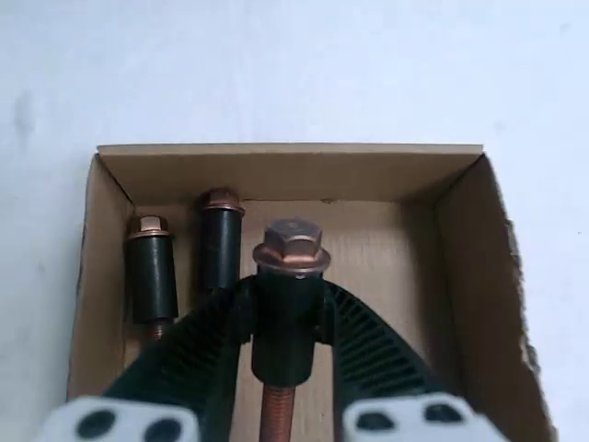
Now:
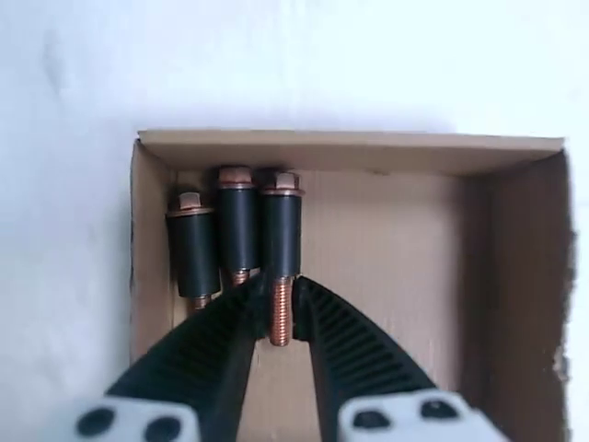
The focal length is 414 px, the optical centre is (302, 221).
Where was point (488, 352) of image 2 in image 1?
[458, 370]
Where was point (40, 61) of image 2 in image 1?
[9, 114]
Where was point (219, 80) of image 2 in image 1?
[180, 127]
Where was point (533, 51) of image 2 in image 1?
[451, 100]
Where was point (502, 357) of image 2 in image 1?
[471, 369]
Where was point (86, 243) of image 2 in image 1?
[35, 282]
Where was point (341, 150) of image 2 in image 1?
[293, 162]
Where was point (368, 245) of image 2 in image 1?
[327, 269]
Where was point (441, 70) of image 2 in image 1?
[376, 116]
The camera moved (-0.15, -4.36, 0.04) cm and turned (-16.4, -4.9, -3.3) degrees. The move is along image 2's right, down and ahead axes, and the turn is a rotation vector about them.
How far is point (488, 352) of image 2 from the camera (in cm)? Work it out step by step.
Same point in image 1: (458, 370)
Lens distortion: small
Corrected for the turn = (458, 370) rotated by (16.4, 4.9, 3.3) degrees = (483, 258)
Disparity in y = 258 - 352 = -94 px
Pixels from centre = 258 - 221 = 37 px
Depth = (focal length * move down - pixels from centre * move ahead) / disparity = (414 * (-4.36) - 37 * 0.04) / (-94) = (-1805.04 - 1.48) / (-94) = -1806.52 / (-94) = 19.2 cm
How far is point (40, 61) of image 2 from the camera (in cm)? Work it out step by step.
Same point in image 1: (9, 114)
Lens distortion: small
Corrected for the turn = (9, 114) rotated by (16.4, 4.9, 3.3) degrees = (37, -34)
Disparity in y = -34 - 61 = -95 px
Pixels from centre = -34 - 221 = -255 px
Depth = (focal length * move down - pixels from centre * move ahead) / disparity = (414 * (-4.36) - (-255) * 0.04) / (-95) = (-1805.04 - (-10.2)) / (-95) = -1794.84 / (-95) = 18.9 cm
